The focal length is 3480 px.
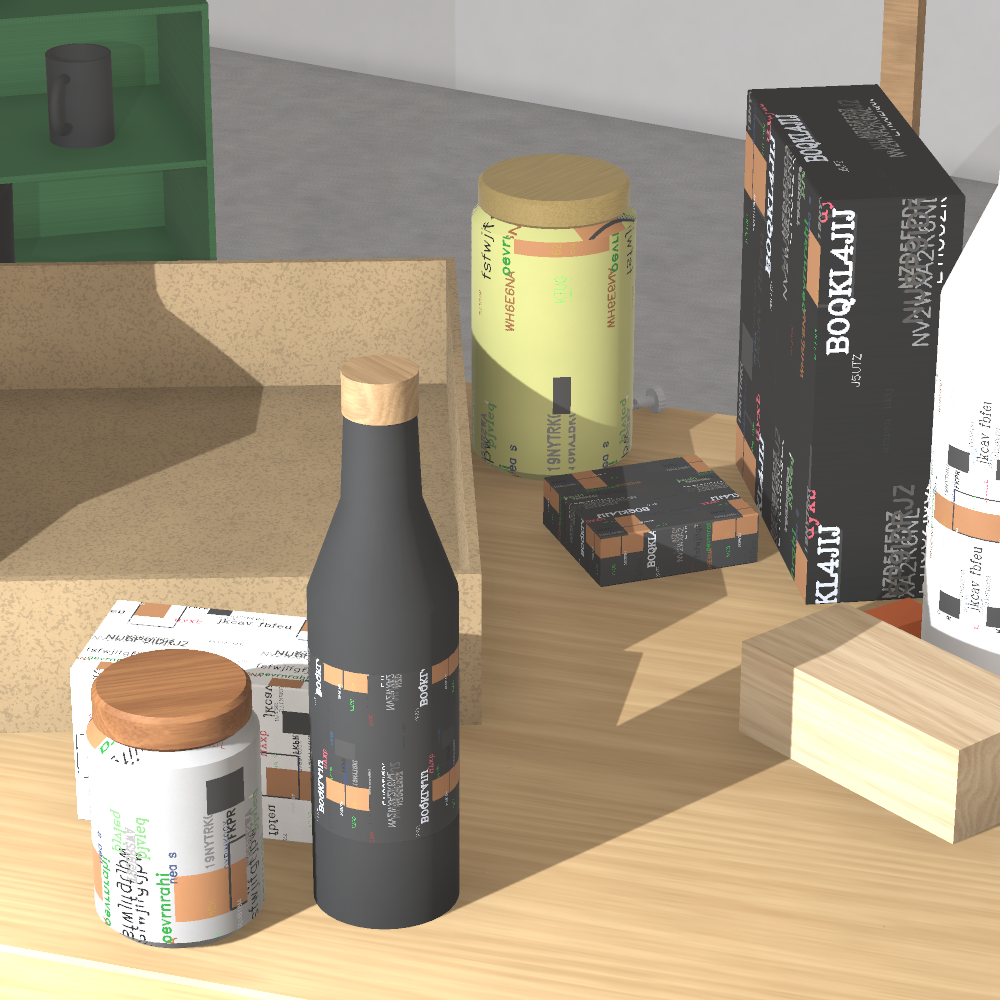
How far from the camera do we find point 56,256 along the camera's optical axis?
3.813 meters

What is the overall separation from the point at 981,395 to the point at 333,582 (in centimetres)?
33.0

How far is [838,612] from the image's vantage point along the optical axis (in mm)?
1564

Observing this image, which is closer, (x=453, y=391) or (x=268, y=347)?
(x=453, y=391)

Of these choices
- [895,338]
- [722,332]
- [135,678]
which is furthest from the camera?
[722,332]

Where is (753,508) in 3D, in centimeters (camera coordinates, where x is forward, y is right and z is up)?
(177.5, 12.9, -0.4)

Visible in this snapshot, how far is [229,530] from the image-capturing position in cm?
174.2

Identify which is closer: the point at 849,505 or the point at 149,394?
the point at 849,505

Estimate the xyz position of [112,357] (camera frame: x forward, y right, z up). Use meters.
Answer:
(1.905, -0.212, 0.078)

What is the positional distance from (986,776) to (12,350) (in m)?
0.672

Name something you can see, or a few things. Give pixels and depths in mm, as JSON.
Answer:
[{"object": "box", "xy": [650, 520], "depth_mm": 1697}, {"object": "bottle", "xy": [383, 672], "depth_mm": 1353}]

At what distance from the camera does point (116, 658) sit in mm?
1459

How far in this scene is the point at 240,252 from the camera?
189.05 inches

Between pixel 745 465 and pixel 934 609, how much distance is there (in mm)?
243

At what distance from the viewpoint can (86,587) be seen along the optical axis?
1.525m

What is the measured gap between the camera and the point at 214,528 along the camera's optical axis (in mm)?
1744

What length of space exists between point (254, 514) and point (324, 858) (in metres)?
0.387

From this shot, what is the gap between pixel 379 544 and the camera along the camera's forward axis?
4.402 ft
